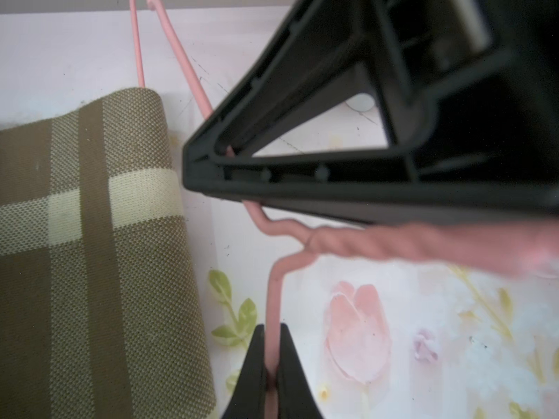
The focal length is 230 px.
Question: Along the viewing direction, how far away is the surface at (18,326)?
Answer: Around 13.3 cm.

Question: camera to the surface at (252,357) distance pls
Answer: Around 7.6 cm.

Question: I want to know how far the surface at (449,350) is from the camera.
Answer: Roughly 19.3 cm from the viewpoint.

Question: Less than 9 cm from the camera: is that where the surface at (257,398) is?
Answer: Yes.

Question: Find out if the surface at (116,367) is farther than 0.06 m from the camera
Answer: Yes.

